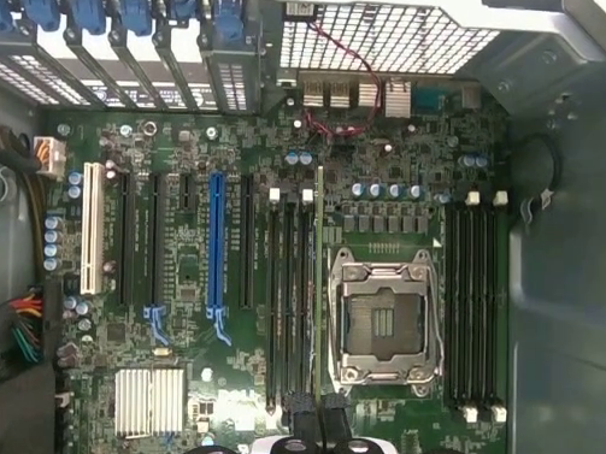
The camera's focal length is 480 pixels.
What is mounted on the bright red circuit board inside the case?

The circuit board is green, not red.

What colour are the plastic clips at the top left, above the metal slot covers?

They are blue.

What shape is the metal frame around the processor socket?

The metal frame is roughly rectangular.

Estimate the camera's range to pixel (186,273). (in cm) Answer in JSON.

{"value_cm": 32.2}

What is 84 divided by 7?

84 divided by 7 is 12.

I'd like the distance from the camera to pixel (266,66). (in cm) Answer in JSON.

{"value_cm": 29.3}

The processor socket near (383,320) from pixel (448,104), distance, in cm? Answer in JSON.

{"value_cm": 16.0}

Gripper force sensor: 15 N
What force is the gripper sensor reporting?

15 N

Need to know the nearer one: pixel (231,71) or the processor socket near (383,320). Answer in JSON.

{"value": "pixel (231,71)"}

